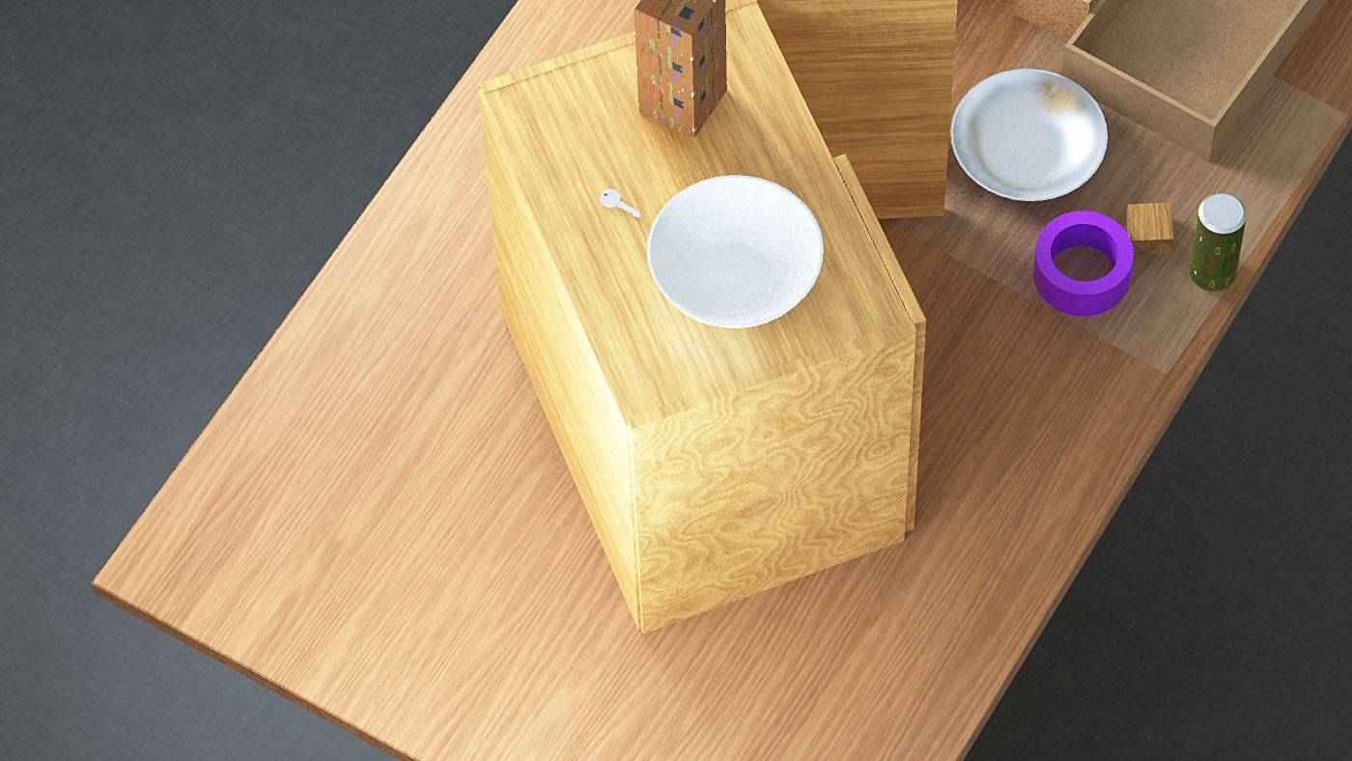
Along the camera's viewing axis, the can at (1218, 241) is 4.87 m out.
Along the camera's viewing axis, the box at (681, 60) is 4.42 m out.
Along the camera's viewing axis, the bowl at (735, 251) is 4.46 m out.
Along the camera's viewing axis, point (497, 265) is 4.87 m out.
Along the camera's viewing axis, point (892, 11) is 4.65 m out.
